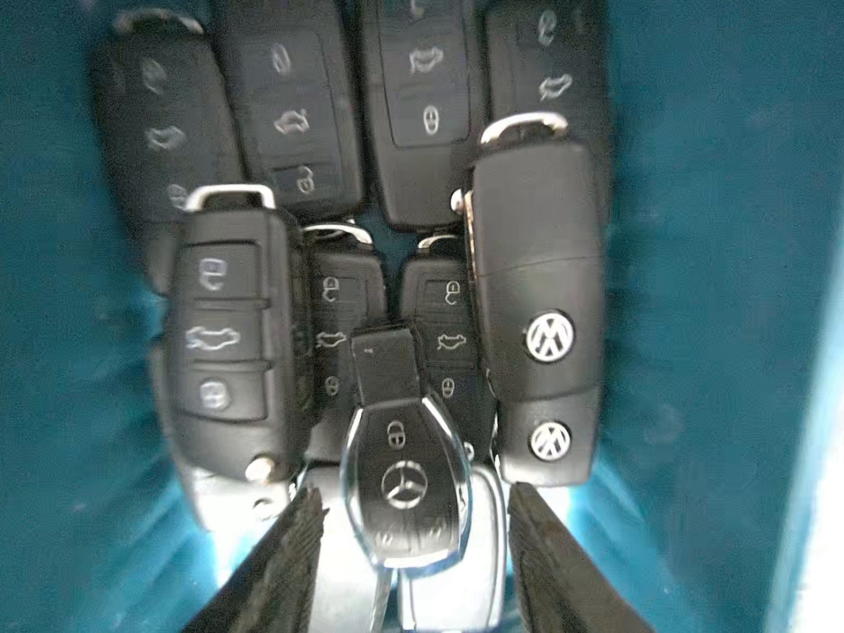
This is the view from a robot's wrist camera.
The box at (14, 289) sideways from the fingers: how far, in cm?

Approximately 8.6 cm to the left.

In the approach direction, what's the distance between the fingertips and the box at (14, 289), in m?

It's 0.008 m.

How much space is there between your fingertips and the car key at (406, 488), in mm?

About 9 mm.

